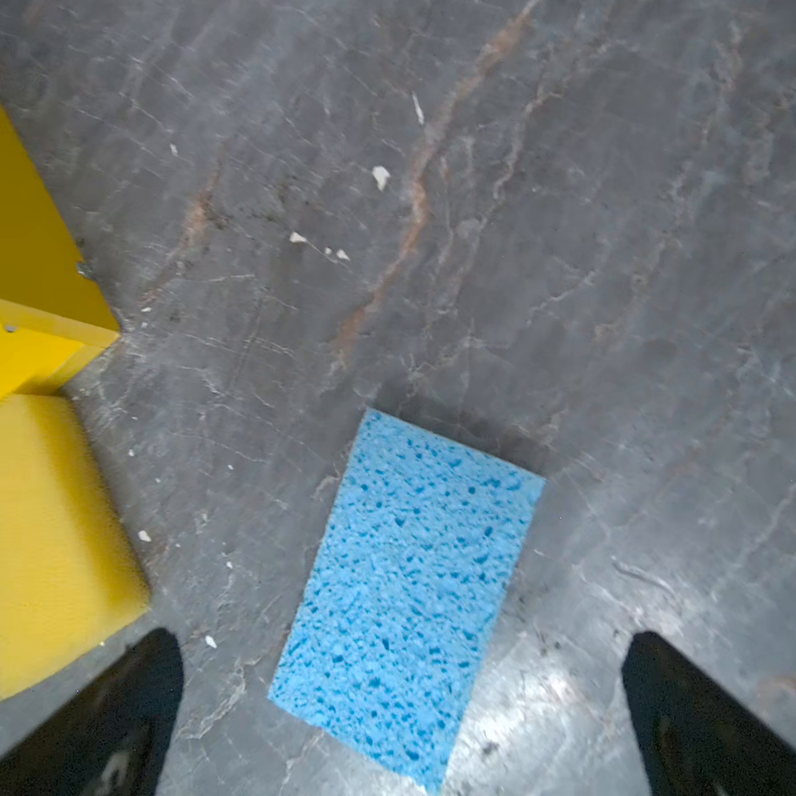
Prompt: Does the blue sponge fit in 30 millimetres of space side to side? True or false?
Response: false

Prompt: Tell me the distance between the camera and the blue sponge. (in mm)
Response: around 182 millimetres

